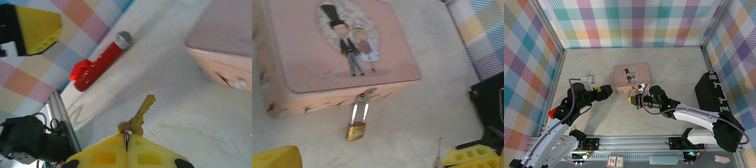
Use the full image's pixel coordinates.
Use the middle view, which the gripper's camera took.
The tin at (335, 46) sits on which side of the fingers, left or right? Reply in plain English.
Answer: Hmm, left.
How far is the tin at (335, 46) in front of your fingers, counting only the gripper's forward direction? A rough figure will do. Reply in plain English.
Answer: The tin at (335, 46) is 22 cm ahead.
